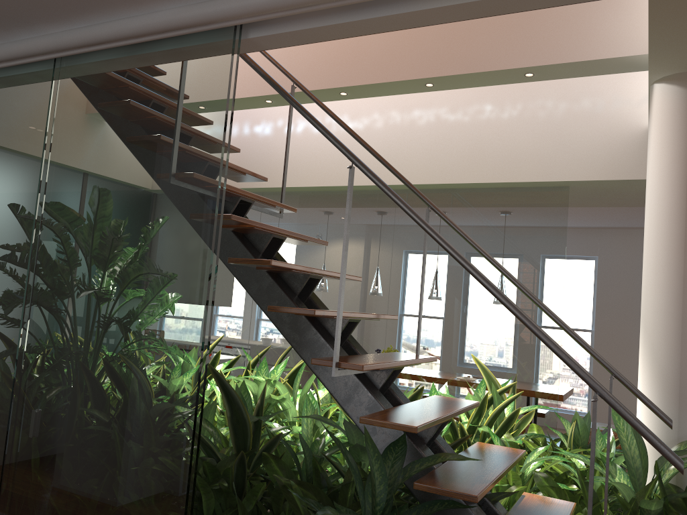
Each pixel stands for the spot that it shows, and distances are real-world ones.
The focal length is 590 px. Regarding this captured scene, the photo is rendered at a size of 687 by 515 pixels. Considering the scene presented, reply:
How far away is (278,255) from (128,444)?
1046mm

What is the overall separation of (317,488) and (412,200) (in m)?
2.56

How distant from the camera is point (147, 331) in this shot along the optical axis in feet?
6.72

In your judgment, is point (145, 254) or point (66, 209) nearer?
point (145, 254)

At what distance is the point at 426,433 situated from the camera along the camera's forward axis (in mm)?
2156

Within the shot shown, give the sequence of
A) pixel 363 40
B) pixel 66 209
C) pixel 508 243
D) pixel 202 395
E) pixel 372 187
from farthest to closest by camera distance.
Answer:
pixel 372 187 > pixel 508 243 > pixel 363 40 > pixel 66 209 > pixel 202 395

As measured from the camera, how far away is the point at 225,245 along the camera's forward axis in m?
2.57

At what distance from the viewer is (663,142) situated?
2771 mm

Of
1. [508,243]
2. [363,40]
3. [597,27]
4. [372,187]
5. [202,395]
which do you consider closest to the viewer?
[202,395]

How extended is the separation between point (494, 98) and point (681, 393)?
221cm

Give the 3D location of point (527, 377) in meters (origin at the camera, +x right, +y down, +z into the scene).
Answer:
(1.19, 0.77, 3.83)

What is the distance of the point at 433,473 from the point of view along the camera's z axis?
1.94 meters

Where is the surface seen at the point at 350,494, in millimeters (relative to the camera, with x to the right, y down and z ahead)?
(27, 914, 2293)

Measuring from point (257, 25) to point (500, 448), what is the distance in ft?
6.12

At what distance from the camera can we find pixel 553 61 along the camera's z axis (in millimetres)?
3076

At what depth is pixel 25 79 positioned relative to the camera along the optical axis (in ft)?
8.28

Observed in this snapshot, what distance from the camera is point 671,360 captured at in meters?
2.64

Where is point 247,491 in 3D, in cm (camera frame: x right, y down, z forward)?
(-38, 91, 232)

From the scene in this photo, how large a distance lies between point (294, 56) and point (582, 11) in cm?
173

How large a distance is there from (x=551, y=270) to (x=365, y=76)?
1.70m

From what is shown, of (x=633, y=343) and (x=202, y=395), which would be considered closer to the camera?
(x=202, y=395)

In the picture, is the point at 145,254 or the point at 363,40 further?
the point at 363,40

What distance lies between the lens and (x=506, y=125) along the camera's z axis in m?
3.92
